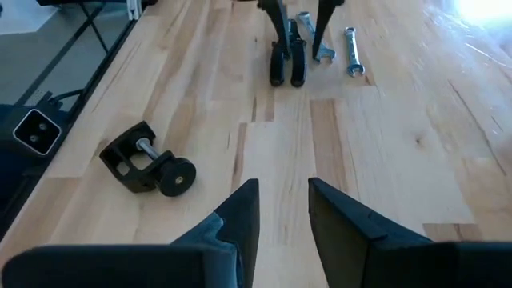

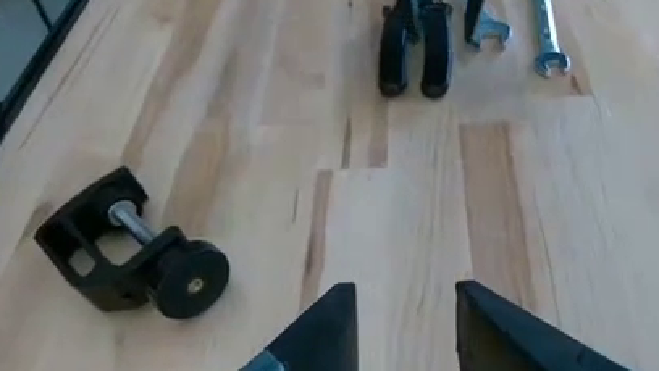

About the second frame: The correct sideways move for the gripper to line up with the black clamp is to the left.
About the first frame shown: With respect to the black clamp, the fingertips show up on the right side of the frame.
